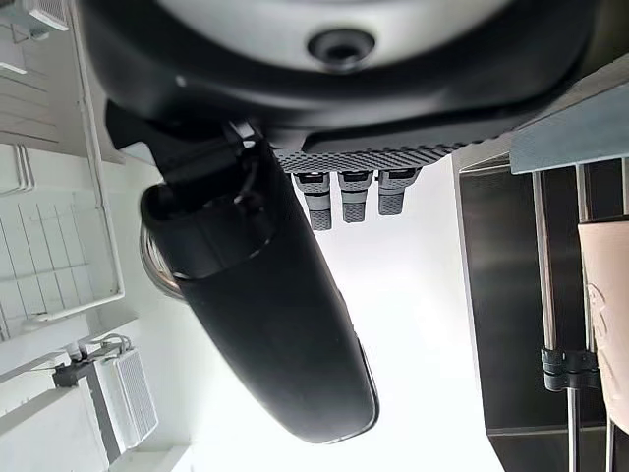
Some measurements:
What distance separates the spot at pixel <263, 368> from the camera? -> 6.4 cm
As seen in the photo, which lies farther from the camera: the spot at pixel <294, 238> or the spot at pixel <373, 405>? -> the spot at pixel <373, 405>
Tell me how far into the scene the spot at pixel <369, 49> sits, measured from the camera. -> 4.4 cm
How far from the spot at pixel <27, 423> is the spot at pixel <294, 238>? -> 168.2 cm
